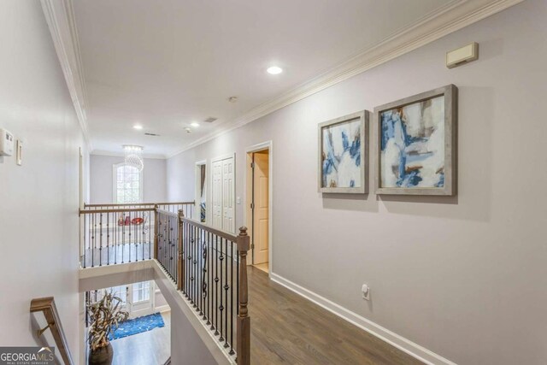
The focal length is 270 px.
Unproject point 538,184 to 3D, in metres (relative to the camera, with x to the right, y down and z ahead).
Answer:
(1.54, 0.01, 1.59)

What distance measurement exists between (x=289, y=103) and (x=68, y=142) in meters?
2.63

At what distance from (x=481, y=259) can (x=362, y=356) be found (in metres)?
1.16

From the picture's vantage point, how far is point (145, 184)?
378 inches

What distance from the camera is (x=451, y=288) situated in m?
1.97

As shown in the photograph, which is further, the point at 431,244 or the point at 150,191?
the point at 150,191

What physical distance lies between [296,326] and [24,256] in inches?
86.5

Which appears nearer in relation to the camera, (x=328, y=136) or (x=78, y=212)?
(x=328, y=136)

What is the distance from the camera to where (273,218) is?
3.94 metres

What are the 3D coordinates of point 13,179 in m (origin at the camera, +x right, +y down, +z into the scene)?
(-1.15, -0.01, 1.21)

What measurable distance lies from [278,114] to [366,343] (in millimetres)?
2881

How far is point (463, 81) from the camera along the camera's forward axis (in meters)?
1.91

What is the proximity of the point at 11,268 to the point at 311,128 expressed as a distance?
2788 mm

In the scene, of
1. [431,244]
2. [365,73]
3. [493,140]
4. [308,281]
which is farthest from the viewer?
[308,281]

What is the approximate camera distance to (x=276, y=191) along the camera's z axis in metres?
3.89

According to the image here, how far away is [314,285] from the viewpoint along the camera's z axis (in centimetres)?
318

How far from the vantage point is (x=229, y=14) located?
203 cm

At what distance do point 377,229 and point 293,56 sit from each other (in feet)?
5.95

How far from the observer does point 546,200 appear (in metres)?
1.56

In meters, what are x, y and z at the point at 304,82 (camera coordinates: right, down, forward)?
(0.37, -1.17, 3.22)

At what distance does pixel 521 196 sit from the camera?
1.65 metres

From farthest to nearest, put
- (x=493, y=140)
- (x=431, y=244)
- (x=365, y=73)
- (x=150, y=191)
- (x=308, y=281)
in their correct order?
(x=150, y=191) → (x=308, y=281) → (x=365, y=73) → (x=431, y=244) → (x=493, y=140)

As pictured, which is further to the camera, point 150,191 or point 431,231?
point 150,191
